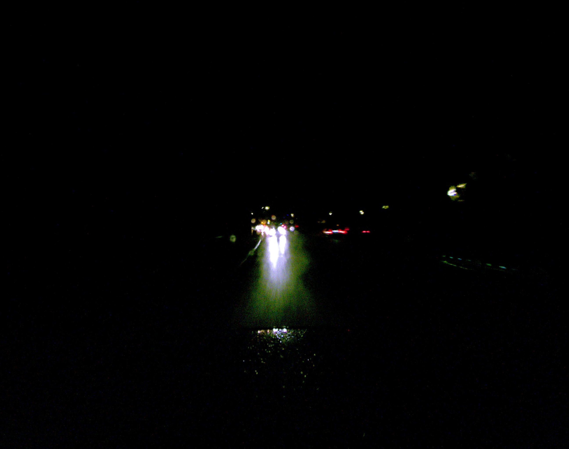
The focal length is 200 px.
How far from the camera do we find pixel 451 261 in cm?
815

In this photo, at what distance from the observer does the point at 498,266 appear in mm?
7110

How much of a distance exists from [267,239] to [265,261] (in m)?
14.7

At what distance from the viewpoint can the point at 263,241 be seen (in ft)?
69.0

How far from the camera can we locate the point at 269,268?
305 inches

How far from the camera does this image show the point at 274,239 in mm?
22655

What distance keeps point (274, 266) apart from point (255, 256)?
324cm

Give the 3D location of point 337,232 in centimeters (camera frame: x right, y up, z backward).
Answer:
(473, -54, -1809)

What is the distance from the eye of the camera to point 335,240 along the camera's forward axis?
20170 millimetres

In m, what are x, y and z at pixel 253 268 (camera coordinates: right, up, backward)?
(-1.29, -1.66, -8.04)

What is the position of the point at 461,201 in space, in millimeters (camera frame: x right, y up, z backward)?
(32590, 4752, -36987)

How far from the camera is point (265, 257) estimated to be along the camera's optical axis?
10.6 m

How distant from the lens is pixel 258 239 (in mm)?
22017

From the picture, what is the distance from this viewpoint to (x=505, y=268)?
6784 mm
